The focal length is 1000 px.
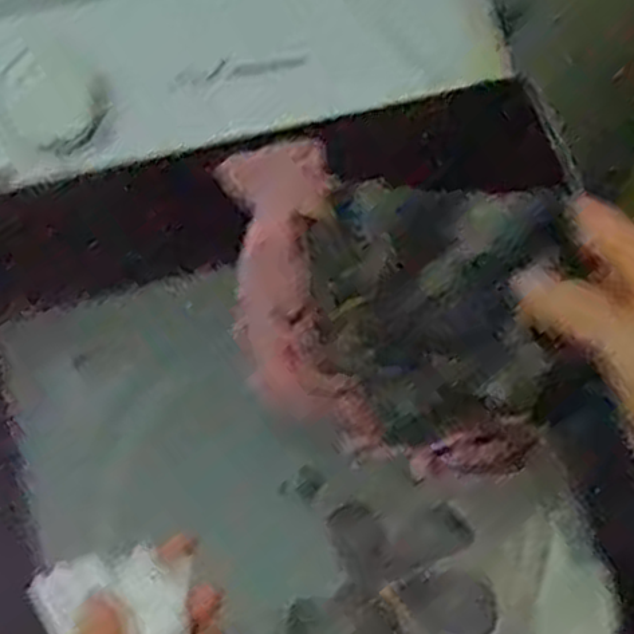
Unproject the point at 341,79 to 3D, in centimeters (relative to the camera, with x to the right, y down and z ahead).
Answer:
(1.4, -13.6, 57.6)

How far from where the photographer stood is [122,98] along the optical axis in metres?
0.557

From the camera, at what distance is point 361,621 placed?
457mm

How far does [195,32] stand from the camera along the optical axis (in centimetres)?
55.8

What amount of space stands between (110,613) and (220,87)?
312 millimetres

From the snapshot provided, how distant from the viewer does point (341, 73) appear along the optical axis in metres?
0.577

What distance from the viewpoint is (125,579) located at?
37.2 centimetres

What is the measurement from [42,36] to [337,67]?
0.535ft

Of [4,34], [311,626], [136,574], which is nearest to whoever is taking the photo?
[136,574]

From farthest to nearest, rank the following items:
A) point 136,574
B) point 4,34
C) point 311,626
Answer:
point 4,34, point 311,626, point 136,574

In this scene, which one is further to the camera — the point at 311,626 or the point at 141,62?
the point at 141,62

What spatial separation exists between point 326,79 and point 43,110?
15.8 centimetres

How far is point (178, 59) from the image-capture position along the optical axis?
1.833 ft

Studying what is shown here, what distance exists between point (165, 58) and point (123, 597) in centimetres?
31.2

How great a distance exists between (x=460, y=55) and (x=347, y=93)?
69mm

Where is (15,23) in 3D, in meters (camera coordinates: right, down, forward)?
(-0.161, -0.156, 0.538)

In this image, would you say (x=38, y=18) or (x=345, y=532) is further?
(x=38, y=18)

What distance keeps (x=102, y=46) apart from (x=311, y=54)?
4.58 inches

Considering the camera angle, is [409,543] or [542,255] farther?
[409,543]

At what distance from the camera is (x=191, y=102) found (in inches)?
22.22

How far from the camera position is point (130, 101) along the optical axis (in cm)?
55.8

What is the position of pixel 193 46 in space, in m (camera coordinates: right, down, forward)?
(-0.068, -0.150, 0.558)

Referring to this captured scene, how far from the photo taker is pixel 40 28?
54.1cm
